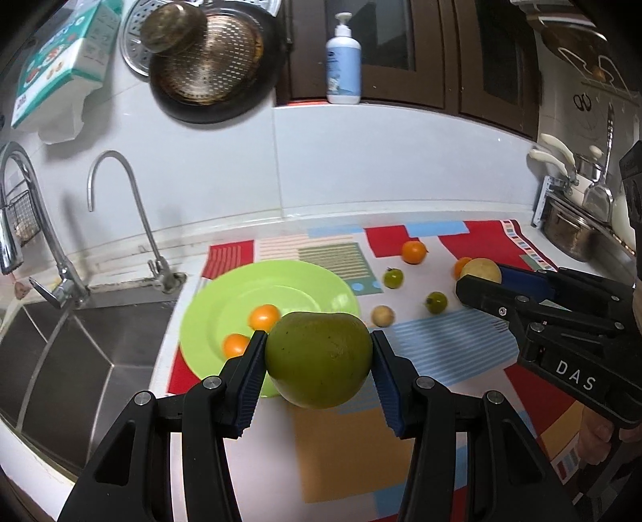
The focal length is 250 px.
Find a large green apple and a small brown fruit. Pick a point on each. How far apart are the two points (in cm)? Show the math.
Large green apple: at (319, 359), depth ~ 9.0 cm
Small brown fruit: at (382, 315), depth ~ 27.6 cm
Gap in the image plane ~ 7.6 cm
Depth gap = 27.6 - 9.0 = 18.6 cm
Total distance = sqrt(gap in the image plane**2 + depth gap**2) = sqrt(7.6**2 + 18.6**2) = 20.1 cm
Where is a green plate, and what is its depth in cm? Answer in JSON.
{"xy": [305, 281], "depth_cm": 34.5}
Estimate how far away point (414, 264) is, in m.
0.39
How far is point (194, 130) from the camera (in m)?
0.33
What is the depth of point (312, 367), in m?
0.09
